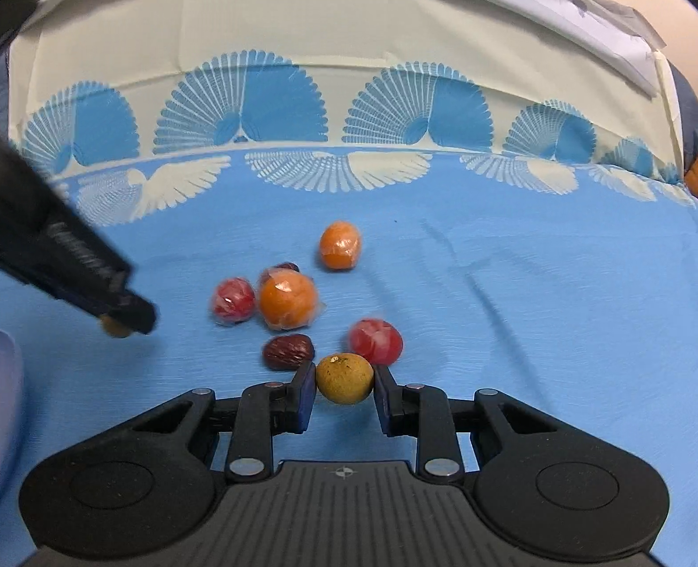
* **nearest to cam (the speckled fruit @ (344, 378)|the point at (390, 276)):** speckled fruit @ (344, 378)
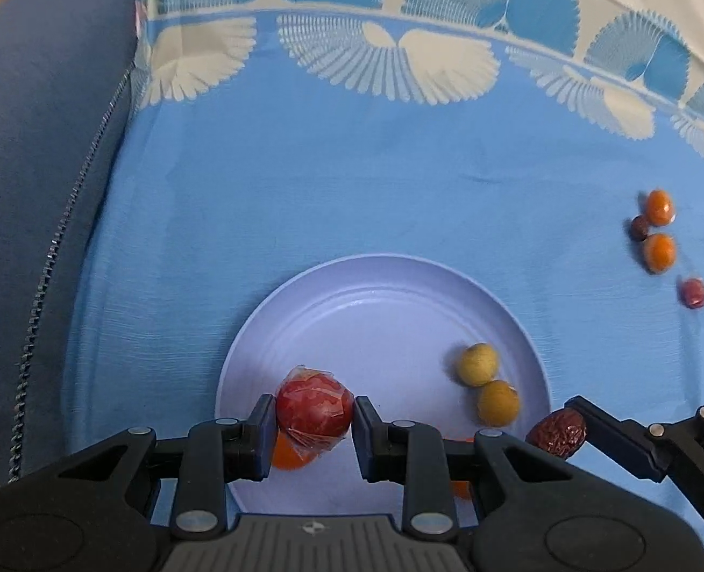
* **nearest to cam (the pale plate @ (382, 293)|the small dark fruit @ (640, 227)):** pale plate
